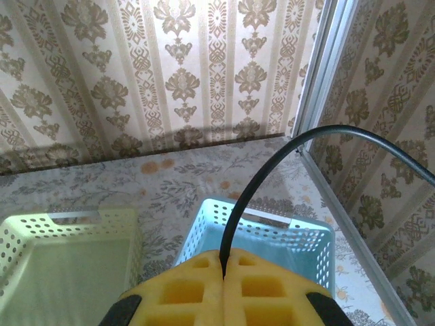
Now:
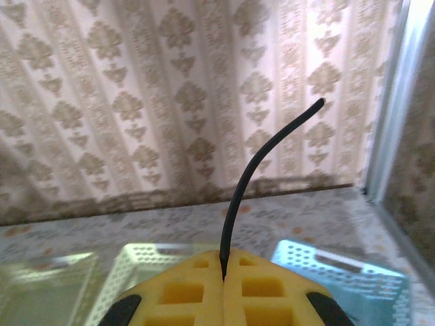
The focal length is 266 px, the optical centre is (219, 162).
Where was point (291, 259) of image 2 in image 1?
[217, 218]
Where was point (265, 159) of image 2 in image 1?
[190, 106]
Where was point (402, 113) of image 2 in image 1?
[336, 55]
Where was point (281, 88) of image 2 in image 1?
[207, 15]
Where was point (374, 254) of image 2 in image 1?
[300, 205]
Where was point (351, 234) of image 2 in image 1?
[279, 186]
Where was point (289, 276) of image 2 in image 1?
on the gripper
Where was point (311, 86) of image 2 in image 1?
[242, 15]
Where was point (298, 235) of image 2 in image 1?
[226, 190]
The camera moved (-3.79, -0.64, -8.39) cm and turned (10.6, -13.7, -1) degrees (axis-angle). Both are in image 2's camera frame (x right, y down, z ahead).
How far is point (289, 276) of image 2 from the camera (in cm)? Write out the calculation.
Same point in image 1: it moves with the camera, so can't triangulate
Estimated depth ≈ 7.1 cm
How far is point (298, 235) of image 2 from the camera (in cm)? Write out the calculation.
Same point in image 1: (226, 190)
Lens distortion: small
Corrected for the turn = (226, 190) rotated by (-10.6, 13.7, 1) degrees = (292, 244)
Parallax in y = 244 - 235 = 9 px, too small to triangulate
Estimated depth ≈ 59.1 cm
